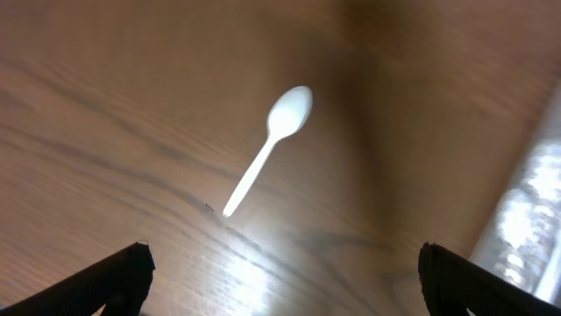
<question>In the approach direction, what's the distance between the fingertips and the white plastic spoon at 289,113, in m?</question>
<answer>0.240m.</answer>
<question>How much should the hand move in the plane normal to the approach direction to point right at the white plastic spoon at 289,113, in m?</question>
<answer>Right 0.008m; down 0.024m.</answer>
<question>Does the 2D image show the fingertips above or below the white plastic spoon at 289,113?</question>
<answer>Below.</answer>
